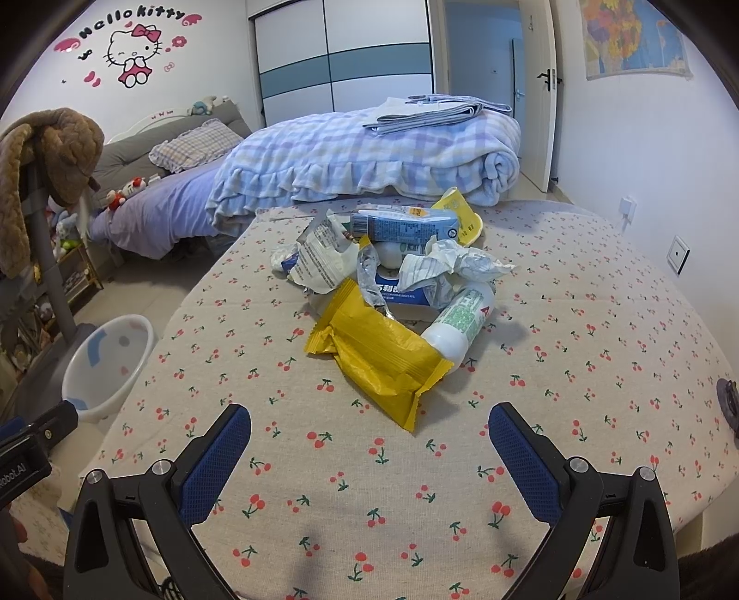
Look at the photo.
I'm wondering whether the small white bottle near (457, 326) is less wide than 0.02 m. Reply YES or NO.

NO.

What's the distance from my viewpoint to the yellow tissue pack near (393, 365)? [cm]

Approximately 19.0 cm.

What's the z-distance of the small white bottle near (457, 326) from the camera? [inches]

Approximately 8.1 in.

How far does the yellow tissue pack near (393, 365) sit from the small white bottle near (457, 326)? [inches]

Approximately 2.3 in.

